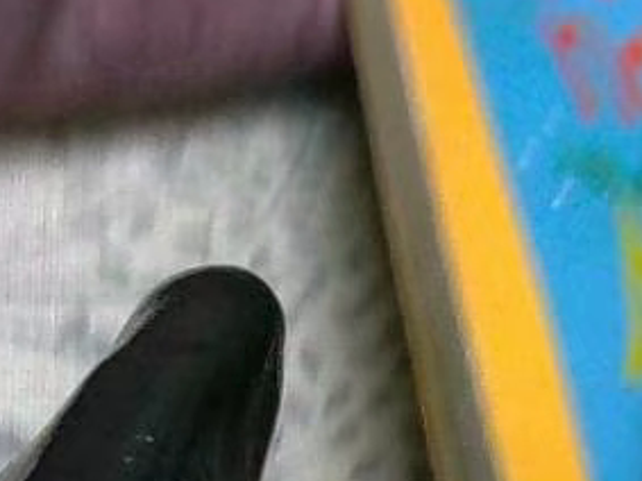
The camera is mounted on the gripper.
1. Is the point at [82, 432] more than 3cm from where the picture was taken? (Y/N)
Y
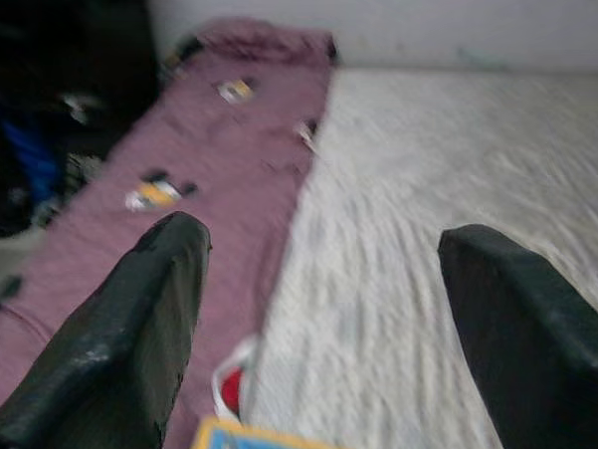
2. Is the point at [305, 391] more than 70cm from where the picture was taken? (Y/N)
N
